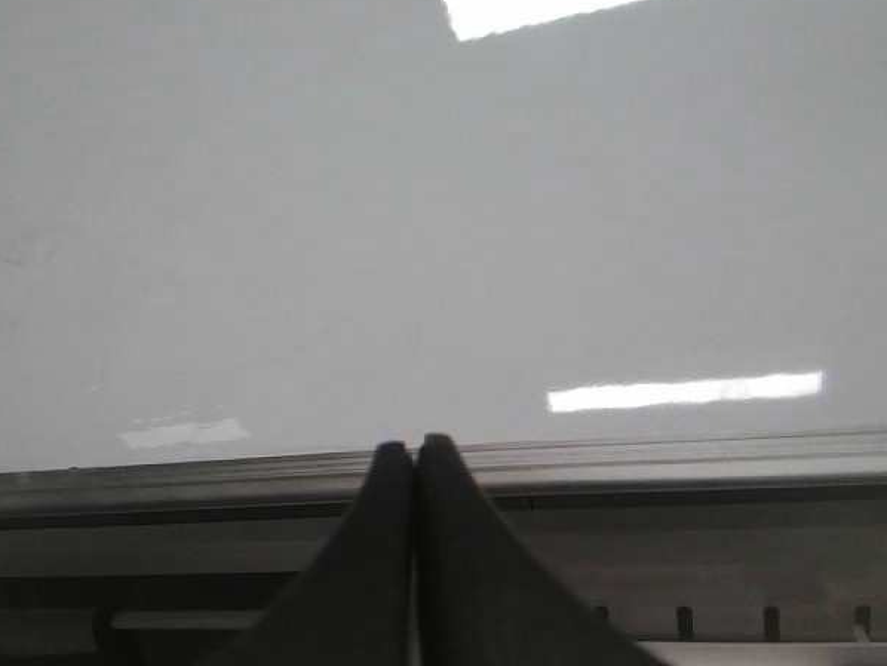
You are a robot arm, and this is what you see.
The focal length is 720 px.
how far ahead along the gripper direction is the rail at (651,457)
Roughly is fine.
6 in.
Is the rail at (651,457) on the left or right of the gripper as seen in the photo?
Right.
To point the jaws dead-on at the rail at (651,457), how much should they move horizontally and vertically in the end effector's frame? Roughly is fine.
Right by 4 in / down by 4 in.
